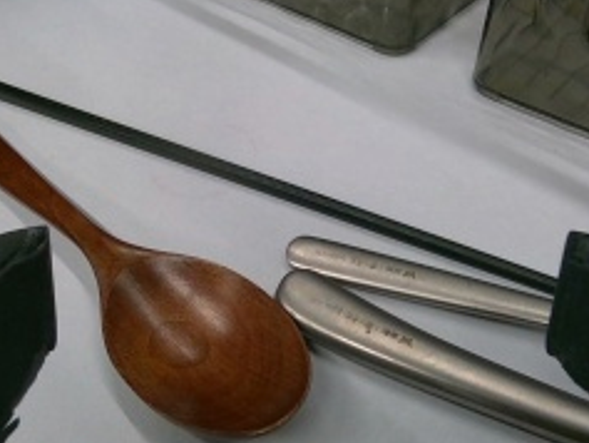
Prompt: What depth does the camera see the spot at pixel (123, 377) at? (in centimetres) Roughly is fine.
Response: 13

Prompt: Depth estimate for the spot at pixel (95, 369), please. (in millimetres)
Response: 144

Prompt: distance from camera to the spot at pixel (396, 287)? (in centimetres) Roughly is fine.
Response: 15

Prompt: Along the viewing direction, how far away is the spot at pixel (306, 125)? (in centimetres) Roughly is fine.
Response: 20

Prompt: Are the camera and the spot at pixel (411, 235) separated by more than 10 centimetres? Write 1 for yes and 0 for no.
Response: 1

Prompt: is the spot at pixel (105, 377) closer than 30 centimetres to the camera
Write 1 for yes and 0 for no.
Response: 1

